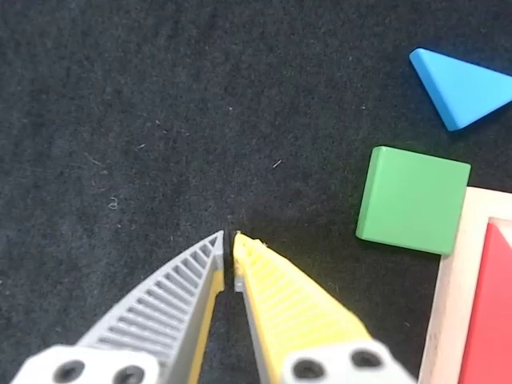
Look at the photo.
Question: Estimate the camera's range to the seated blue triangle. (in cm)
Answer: About 13.8cm.

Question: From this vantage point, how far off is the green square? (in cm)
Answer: Roughly 13.5cm.

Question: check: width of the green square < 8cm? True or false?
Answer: true

